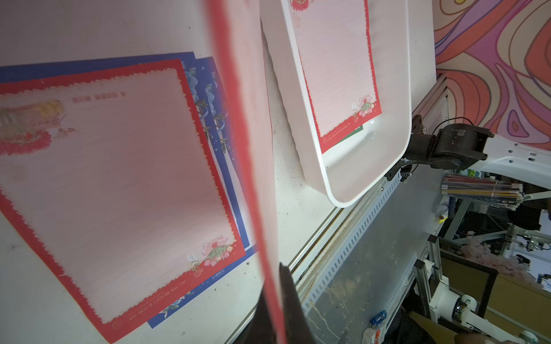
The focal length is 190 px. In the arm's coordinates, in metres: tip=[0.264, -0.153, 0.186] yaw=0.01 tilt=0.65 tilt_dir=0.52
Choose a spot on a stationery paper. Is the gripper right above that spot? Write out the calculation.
Stationery paper: at (113, 199)
Spot straight below the gripper: (199, 192)
Gap right in the picture: about -0.081 m
Gap up in the picture: about 0.006 m, after correcting for the viewing angle (in raw pixels, the point is below the landing spot)
Picture right, in the arm's axes = (cos(yaw), sin(yaw)) = (cos(0.01), sin(0.01)) = (1.000, 0.010)
Picture up, in the arm's axes = (-sin(yaw), cos(yaw)) = (-0.010, 1.000)
Move = gap right * picture right + gap up * picture up = -0.081 * (1.000, 0.010) + 0.006 * (-0.010, 1.000) = (-0.081, 0.005) m
Goal = tip + move = (0.264, -0.153) + (-0.081, 0.005) = (0.183, -0.148) m
Length of the move = sqrt((-0.081)^2 + 0.005^2) = 0.081 m
Lined up (within 0.02 m)? 0.081 >= 0.02, so no
